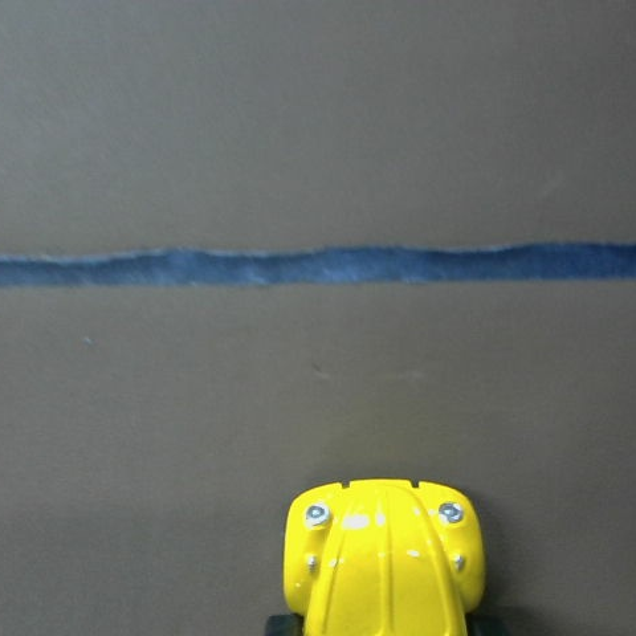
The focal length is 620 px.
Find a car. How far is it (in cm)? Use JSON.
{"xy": [383, 553], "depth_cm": 13.5}
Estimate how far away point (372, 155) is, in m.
0.158
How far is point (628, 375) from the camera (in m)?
0.161
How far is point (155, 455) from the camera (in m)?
0.161
